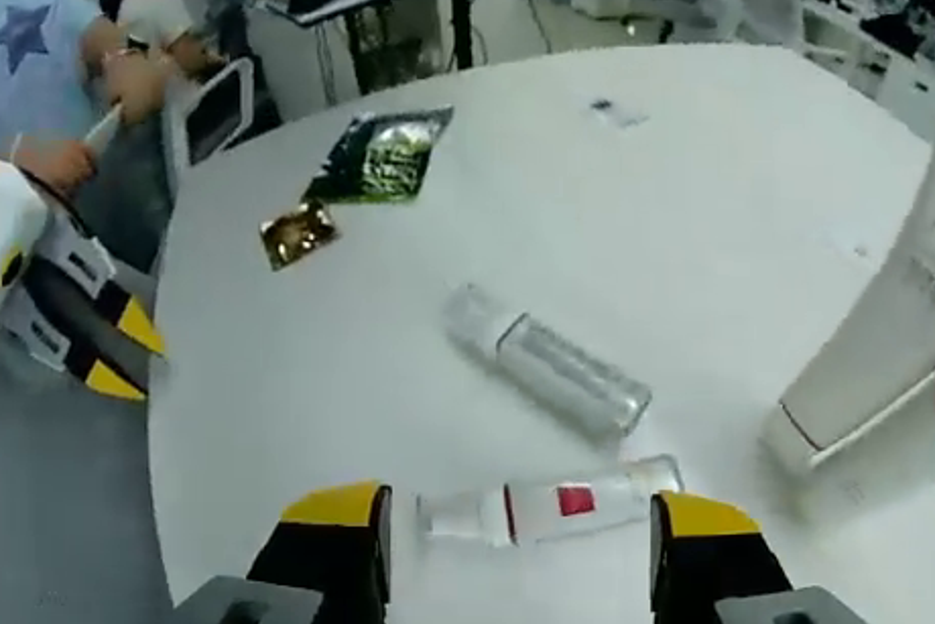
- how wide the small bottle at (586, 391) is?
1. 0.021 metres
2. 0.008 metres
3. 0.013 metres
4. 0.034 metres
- 4. 0.034 metres
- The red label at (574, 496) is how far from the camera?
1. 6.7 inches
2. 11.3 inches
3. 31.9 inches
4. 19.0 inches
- 1. 6.7 inches
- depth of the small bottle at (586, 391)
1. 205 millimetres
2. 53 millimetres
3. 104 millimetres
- 1. 205 millimetres
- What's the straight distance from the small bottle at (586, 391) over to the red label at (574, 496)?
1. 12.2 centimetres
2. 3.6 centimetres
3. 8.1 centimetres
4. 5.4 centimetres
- 4. 5.4 centimetres
